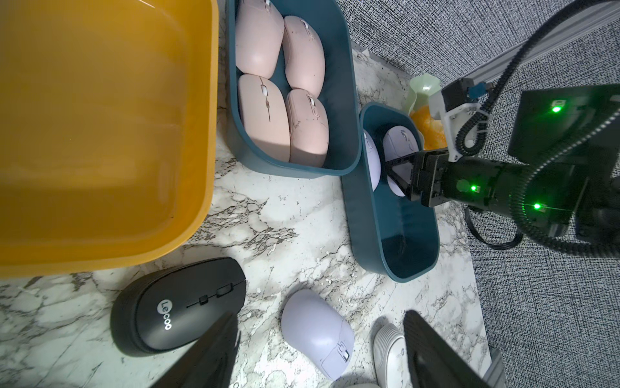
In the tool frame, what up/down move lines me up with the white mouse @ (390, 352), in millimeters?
225 down
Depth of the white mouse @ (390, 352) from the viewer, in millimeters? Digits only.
299
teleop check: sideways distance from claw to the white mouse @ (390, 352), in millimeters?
102 to the right
